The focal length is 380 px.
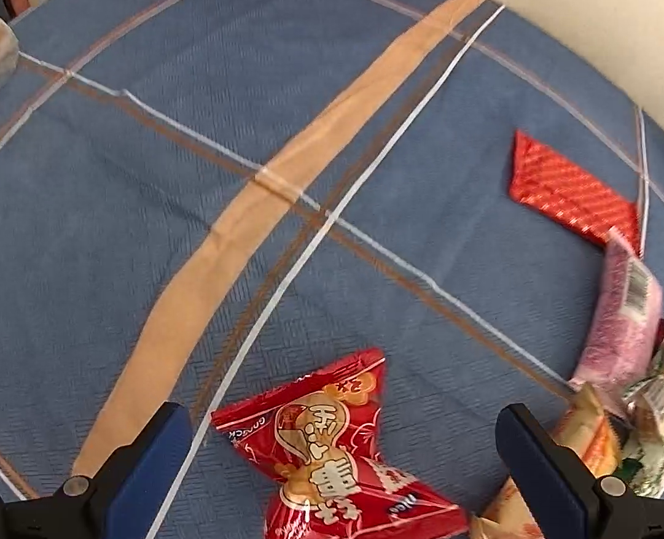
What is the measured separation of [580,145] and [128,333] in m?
0.329

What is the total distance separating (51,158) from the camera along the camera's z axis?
17.5cm

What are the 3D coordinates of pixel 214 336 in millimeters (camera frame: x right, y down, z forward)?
(-51, 29, 156)

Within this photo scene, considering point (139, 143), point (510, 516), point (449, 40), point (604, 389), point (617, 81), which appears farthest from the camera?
point (617, 81)

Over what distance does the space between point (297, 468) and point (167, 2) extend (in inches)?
13.81

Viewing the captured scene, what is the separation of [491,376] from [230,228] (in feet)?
0.479

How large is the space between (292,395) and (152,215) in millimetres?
110

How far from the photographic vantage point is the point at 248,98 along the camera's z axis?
0.678 feet

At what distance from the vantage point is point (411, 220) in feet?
0.630

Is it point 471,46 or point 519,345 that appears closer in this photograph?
point 519,345

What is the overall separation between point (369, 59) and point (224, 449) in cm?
25.2

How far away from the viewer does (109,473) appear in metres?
0.065

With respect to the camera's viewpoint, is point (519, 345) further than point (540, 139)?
No

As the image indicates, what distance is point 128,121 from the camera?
0.624 ft

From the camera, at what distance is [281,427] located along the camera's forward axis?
0.405ft

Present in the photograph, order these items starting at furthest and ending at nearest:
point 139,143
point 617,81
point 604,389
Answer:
point 617,81 > point 139,143 > point 604,389

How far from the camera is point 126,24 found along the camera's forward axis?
22.7 cm

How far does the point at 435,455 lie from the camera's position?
15.1 centimetres

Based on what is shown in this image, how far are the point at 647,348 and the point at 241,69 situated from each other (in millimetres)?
297

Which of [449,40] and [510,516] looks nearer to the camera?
[510,516]

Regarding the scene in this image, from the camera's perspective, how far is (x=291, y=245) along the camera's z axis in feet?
0.578

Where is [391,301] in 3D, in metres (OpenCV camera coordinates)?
(0.028, 0.015, 0.174)

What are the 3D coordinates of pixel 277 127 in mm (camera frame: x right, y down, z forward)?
(-31, -80, 201)
